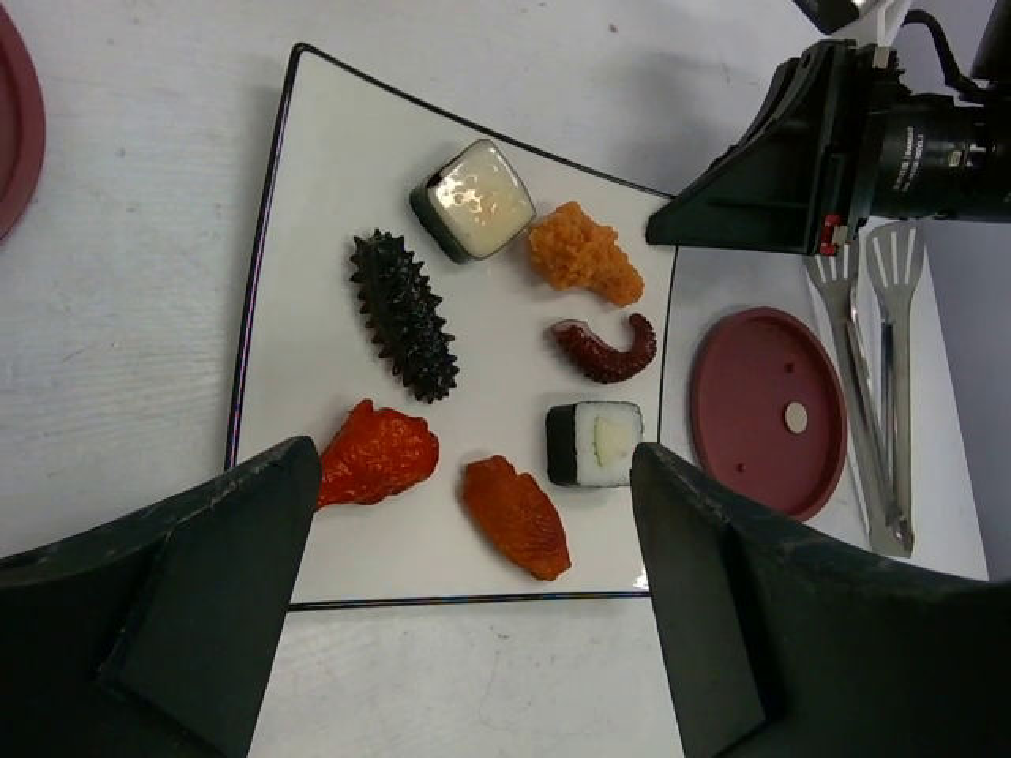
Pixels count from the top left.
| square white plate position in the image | x=474, y=575 |
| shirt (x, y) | Not found. |
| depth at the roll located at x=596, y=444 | 29.2 centimetres. |
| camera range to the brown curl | 31.6 centimetres. |
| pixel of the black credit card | Black credit card not found. |
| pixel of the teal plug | Can't see any teal plug. |
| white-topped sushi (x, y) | x=474, y=196 |
